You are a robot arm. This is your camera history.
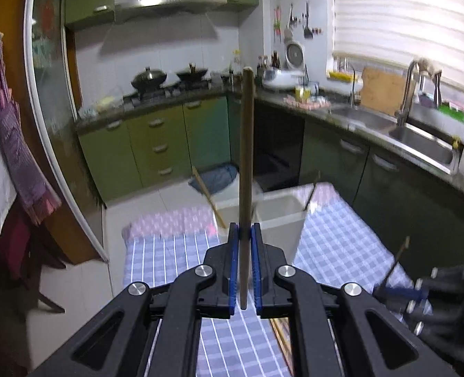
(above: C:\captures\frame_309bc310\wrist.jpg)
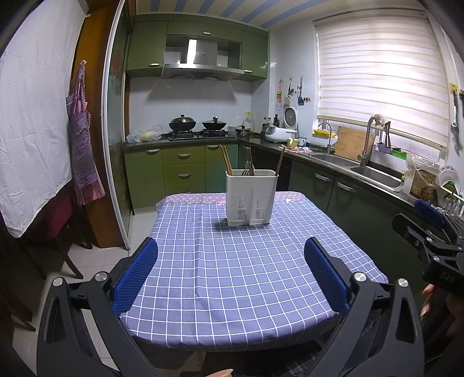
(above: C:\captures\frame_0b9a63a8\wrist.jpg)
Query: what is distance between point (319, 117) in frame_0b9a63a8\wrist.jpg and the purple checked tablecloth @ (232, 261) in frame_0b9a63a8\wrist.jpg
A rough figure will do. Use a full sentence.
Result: Between point (319, 117) in frame_0b9a63a8\wrist.jpg and the purple checked tablecloth @ (232, 261) in frame_0b9a63a8\wrist.jpg, the distance is 1.8 m.
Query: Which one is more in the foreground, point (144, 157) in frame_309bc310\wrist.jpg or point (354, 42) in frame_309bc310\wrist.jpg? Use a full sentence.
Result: Of point (144, 157) in frame_309bc310\wrist.jpg and point (354, 42) in frame_309bc310\wrist.jpg, the shallower in depth is point (354, 42) in frame_309bc310\wrist.jpg.
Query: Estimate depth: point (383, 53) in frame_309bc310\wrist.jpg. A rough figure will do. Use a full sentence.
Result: The z-distance from the camera to point (383, 53) in frame_309bc310\wrist.jpg is 0.9 m.
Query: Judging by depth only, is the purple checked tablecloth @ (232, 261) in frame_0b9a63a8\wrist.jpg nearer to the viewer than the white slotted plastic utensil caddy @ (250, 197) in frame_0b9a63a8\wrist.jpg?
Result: yes
